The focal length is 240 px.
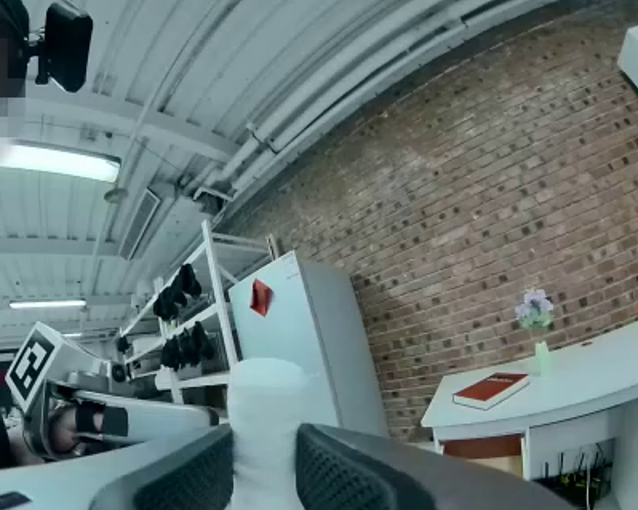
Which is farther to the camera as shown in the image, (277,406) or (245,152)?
(245,152)

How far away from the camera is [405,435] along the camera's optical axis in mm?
1284

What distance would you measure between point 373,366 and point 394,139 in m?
1.49

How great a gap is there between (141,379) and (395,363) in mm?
1888

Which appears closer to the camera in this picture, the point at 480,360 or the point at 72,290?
the point at 480,360

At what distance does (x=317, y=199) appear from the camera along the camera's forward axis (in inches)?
76.59

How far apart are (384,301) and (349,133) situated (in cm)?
127.0

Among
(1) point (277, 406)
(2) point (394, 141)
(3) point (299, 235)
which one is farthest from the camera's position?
(3) point (299, 235)

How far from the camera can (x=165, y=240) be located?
2546mm

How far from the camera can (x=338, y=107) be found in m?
1.70

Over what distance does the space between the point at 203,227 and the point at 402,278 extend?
1.33m

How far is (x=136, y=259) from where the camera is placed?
9.384 ft

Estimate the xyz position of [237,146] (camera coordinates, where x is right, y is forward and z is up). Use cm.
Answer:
(-72.2, 216.5, 105.3)

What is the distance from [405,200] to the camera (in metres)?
1.57

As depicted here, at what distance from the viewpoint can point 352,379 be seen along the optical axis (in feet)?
3.77

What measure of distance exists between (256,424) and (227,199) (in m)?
2.37

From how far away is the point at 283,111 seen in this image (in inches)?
64.61

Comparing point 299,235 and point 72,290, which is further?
point 72,290

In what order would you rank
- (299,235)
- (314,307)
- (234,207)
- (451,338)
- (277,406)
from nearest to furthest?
(277,406)
(314,307)
(451,338)
(299,235)
(234,207)

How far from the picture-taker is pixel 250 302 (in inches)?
47.66

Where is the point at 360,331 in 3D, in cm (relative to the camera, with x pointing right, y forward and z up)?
(26.4, 143.7, -45.7)

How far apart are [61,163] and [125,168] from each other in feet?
2.60

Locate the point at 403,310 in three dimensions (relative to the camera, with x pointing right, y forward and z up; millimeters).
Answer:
(528, 1466, -327)
